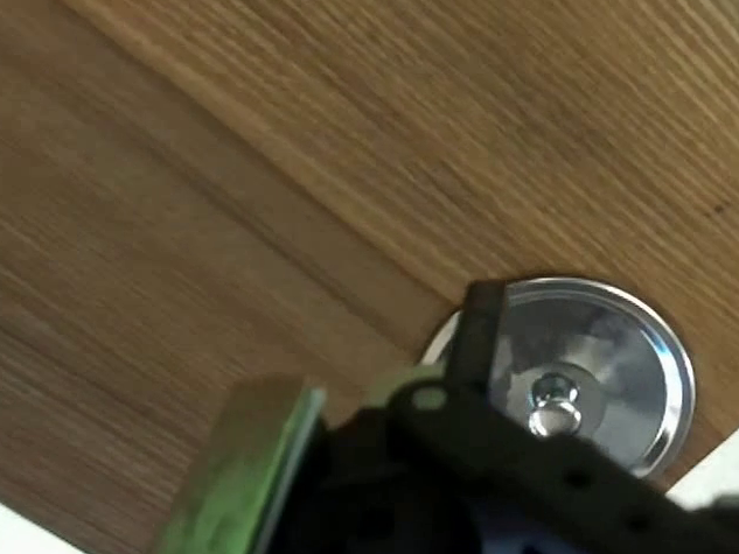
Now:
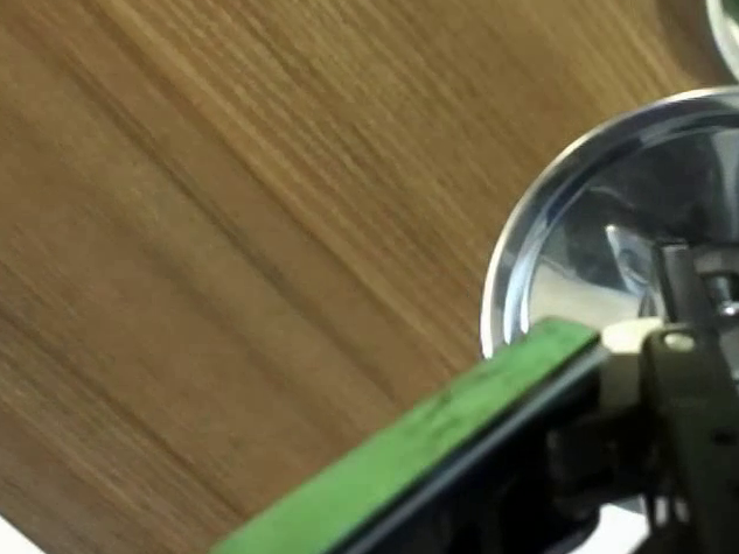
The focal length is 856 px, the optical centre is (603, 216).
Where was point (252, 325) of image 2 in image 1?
[364, 378]
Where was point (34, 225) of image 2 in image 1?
[131, 306]
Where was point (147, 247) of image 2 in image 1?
[248, 314]
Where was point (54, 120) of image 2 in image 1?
[135, 199]
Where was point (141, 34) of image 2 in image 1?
[212, 99]
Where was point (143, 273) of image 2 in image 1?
[247, 340]
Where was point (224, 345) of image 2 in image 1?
[339, 400]
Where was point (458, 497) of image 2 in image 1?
on the gripper
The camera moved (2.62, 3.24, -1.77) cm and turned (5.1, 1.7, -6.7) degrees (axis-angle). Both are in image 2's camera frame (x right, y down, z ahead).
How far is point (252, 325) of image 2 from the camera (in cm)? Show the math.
Same point in image 1: (364, 378)
Lens distortion: small
Corrected for the turn = (364, 378) rotated by (-5.1, -1.7, 6.7) degrees = (309, 429)
Parallax in y = 429 - 325 = 104 px
Pixels from centre = 429 - 216 = 213 px
Depth = (focal length · move down - pixels from centre · move ahead) / parallax = (856 · 3.24 - 213 · (-1.77)) / 104 = (2773.44 - (-377.01)) / 104 = 3150.45 / 104 = 30.3 cm
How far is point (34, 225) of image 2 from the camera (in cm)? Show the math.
Same point in image 1: (131, 306)
Lens distortion: small
Corrected for the turn = (131, 306) rotated by (-5.1, -1.7, 6.7) degrees = (80, 327)
Parallax in y = 327 - 225 = 102 px
Pixels from centre = 327 - 216 = 111 px
Depth = (focal length · move down - pixels from centre · move ahead) / parallax = (856 · 3.24 - 111 · (-1.77)) / 102 = (2773.44 - (-196.47)) / 102 = 2969.91 / 102 = 29.1 cm
